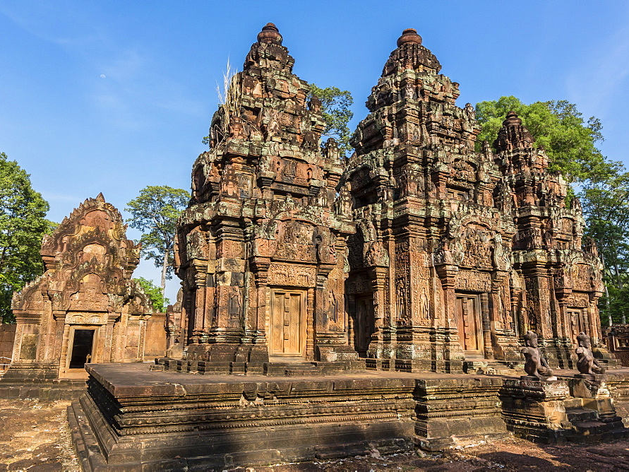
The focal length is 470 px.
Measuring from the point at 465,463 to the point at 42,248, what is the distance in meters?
13.3

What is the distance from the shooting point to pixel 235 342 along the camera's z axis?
32.0 ft

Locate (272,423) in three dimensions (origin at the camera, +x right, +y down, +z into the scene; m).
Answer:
(-0.65, 2.87, 7.15)

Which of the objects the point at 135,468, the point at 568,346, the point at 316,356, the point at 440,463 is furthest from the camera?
the point at 568,346

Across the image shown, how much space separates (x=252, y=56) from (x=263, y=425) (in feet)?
32.5

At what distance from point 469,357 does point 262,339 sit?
7.18m

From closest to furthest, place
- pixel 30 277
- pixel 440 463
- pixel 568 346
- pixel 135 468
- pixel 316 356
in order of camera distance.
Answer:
pixel 135 468 < pixel 440 463 < pixel 316 356 < pixel 568 346 < pixel 30 277

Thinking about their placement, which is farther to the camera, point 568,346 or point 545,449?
point 568,346

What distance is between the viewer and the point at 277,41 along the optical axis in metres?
13.4

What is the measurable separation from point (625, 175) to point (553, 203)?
13956mm

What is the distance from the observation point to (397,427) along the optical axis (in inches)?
317

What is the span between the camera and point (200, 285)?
10.4m

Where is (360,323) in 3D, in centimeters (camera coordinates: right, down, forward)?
(147, 282, 1500)

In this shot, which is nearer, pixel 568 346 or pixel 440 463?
pixel 440 463

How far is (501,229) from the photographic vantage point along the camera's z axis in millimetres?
15782

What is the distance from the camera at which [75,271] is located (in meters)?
14.5

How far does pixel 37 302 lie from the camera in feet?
45.8

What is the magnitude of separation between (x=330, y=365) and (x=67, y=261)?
31.0 ft

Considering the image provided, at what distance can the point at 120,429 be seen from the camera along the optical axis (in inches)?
240

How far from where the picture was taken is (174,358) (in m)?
10.9

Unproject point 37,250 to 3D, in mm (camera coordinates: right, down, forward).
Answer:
(-14891, 777, 24905)

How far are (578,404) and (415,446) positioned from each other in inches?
156
